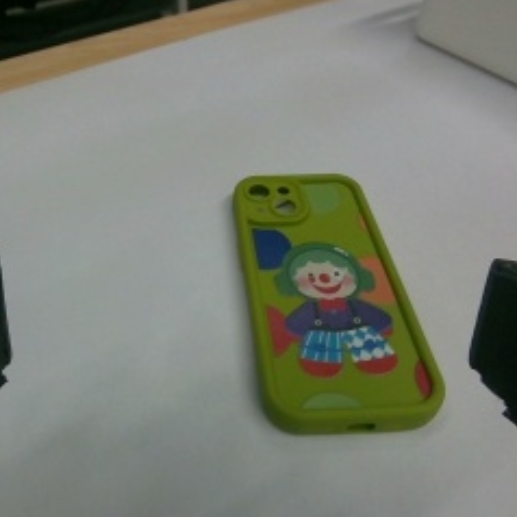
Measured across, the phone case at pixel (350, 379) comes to 0.075 meters.
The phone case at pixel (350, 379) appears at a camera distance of 0.198 meters.
